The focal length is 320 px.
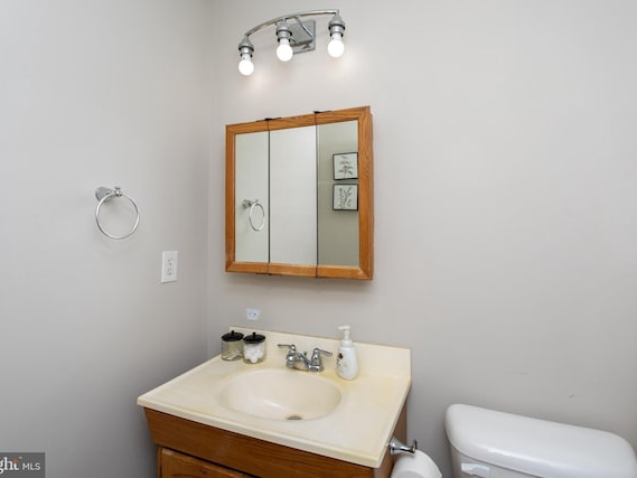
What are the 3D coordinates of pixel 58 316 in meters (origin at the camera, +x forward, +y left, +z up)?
(0.99, 0.78, -0.23)

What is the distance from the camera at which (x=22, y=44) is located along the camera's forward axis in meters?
0.90

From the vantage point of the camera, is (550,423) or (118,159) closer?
(550,423)

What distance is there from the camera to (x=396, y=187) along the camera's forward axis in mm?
1211

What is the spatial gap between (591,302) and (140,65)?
1.75 metres

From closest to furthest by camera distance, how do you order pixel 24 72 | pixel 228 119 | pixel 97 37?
pixel 24 72 < pixel 97 37 < pixel 228 119

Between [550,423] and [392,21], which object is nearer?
[550,423]

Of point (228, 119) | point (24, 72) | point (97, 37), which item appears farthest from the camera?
point (228, 119)

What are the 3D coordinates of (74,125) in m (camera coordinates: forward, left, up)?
(1.02, 0.76, 0.35)

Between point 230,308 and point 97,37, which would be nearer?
point 97,37

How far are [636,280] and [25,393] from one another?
1.79 m

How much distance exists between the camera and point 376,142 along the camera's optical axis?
4.05ft

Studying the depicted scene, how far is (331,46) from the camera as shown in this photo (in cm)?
121

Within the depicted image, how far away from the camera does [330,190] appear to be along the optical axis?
127cm

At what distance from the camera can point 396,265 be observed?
1218mm

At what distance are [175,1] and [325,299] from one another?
4.59 ft

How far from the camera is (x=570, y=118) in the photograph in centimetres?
99

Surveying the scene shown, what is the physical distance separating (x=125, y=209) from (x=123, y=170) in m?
0.14

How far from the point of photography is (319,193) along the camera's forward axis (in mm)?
1293

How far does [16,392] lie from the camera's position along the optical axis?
2.95 ft

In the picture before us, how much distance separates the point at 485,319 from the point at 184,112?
4.81 feet

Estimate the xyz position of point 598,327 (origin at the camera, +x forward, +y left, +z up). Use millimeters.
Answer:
(972, -866, -273)

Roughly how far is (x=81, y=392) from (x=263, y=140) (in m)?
1.10
